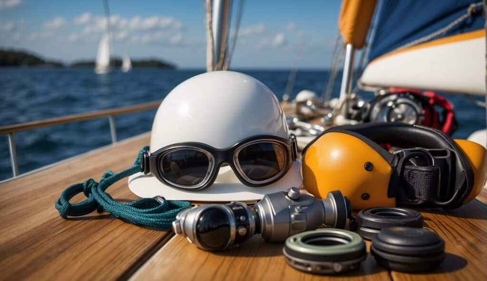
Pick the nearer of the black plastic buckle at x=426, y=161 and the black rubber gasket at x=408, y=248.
The black rubber gasket
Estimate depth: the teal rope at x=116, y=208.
785 mm
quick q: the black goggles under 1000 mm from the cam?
Yes
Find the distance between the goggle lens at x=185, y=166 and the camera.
854 mm
